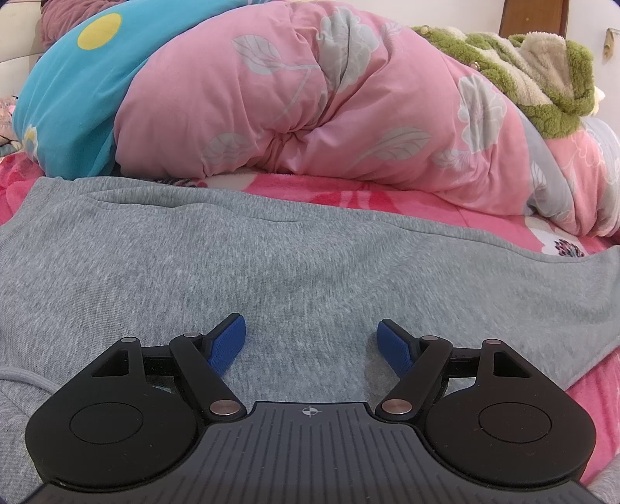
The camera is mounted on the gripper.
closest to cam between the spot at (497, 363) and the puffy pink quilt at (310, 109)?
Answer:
the spot at (497, 363)
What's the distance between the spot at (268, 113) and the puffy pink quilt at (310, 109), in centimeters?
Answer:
4.7 cm
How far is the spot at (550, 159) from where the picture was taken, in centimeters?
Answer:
31.4 cm
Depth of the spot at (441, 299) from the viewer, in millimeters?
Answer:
190 mm
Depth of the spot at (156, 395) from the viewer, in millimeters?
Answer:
61 mm
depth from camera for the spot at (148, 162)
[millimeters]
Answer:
229 mm
